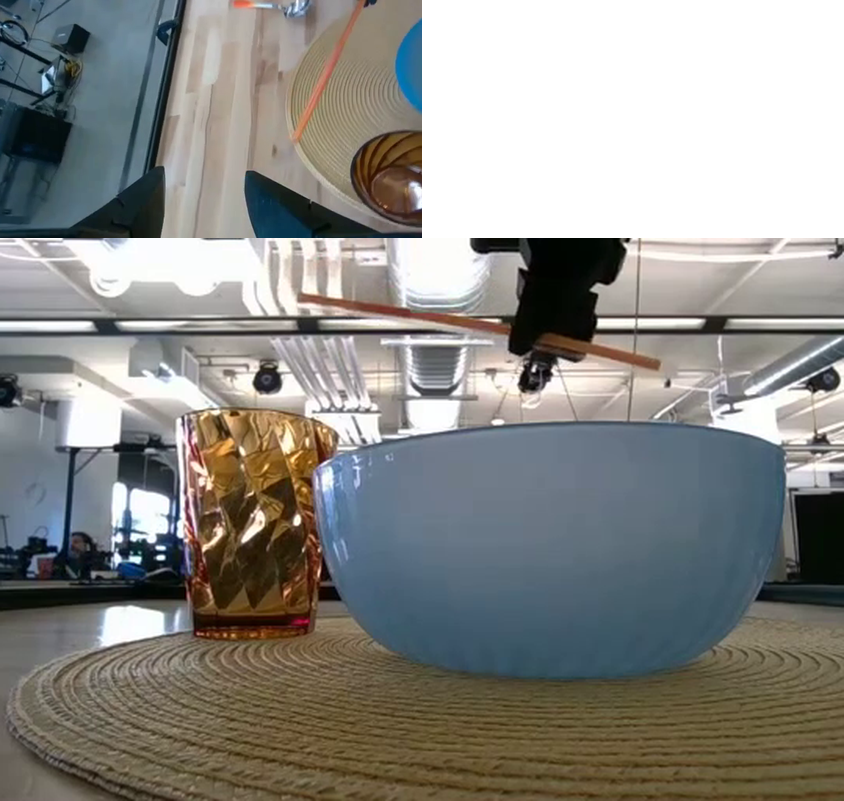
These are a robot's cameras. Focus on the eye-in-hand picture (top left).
[INFO] the cup located at 388,177 left/right of gripper: Right
[INFO] TCP to the cup located at 388,177 along tool axis: 17.9 cm
